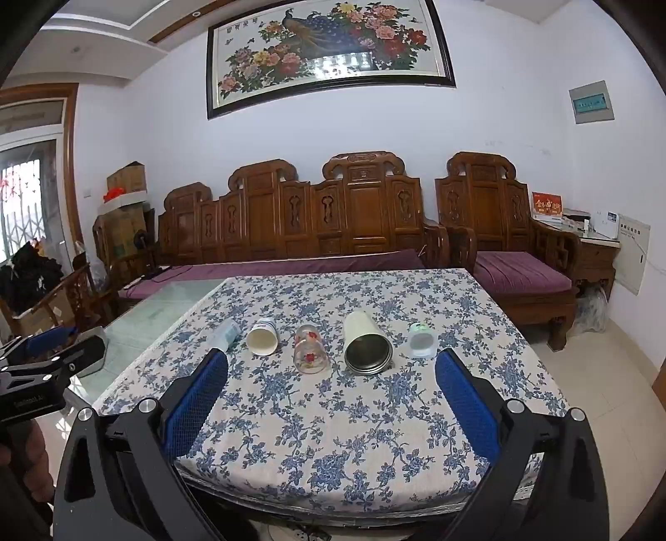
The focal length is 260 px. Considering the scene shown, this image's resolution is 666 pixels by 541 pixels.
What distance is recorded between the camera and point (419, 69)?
1210 mm

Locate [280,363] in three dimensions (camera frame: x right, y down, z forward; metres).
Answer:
(-0.110, 0.179, 0.524)

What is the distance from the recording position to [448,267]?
101.3 centimetres

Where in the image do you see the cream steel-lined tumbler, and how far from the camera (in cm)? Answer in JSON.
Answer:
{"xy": [369, 348], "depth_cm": 49.5}

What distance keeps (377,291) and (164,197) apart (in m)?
2.102

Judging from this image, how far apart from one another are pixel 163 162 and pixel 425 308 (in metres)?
2.351

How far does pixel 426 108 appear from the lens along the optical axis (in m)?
1.328

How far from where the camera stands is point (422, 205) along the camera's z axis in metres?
1.509

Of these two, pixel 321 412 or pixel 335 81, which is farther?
pixel 335 81

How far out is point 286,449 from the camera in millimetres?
322

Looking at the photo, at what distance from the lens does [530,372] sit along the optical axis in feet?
1.228

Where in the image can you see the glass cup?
(311, 354)

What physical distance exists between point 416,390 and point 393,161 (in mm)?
1445

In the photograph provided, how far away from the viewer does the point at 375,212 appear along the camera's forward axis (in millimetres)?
1560

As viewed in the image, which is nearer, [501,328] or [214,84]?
[501,328]

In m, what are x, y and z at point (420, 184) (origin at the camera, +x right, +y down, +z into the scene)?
(0.566, -0.607, 1.482)

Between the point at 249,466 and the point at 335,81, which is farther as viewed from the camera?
the point at 335,81

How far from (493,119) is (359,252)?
1372 millimetres

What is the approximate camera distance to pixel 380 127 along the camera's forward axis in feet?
4.706
